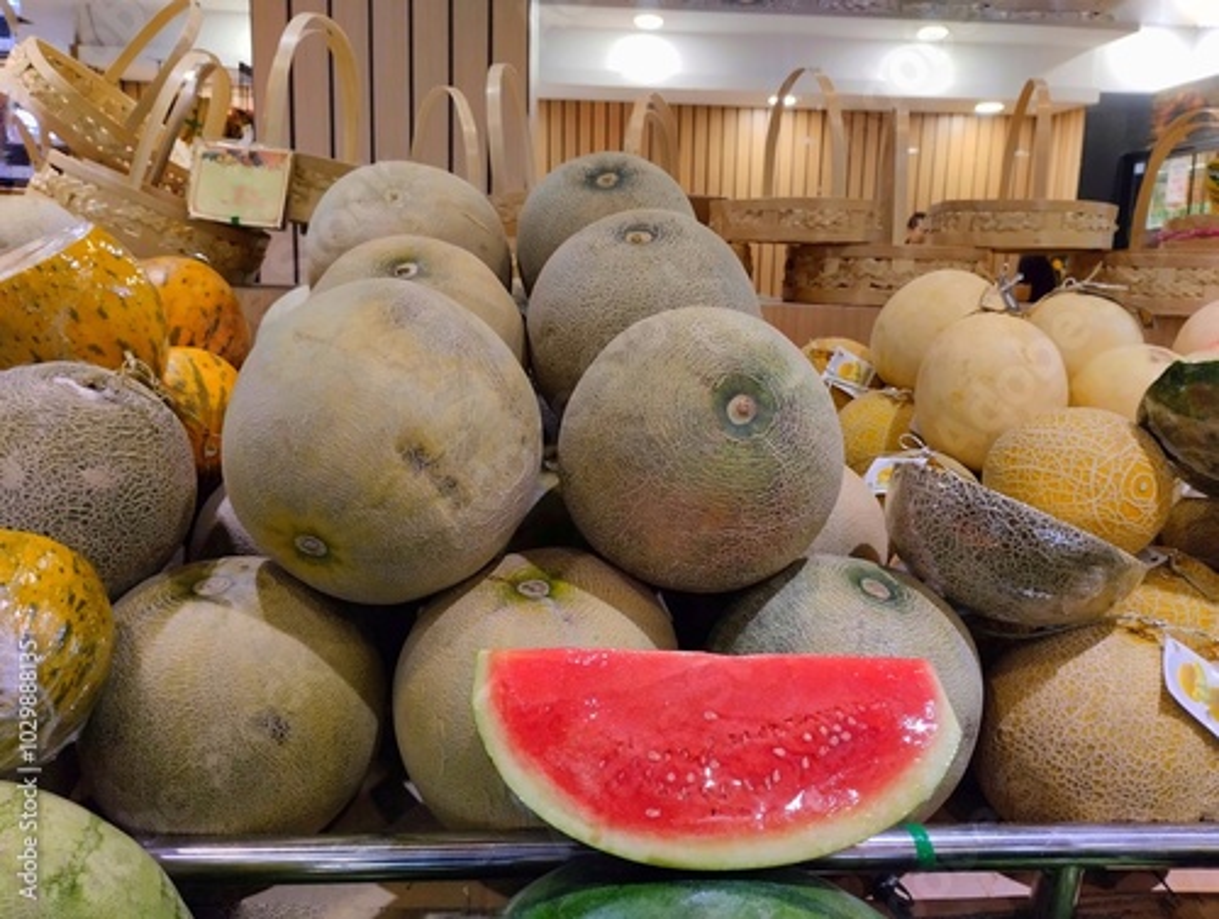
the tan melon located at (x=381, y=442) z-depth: 74.0 cm.
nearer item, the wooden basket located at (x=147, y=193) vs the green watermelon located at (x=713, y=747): The green watermelon.
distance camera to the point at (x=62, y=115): 160.3 cm.
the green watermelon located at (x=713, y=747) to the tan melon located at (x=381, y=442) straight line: 23.0 cm.
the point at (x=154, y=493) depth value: 80.1 cm.
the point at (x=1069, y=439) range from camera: 93.0 cm.
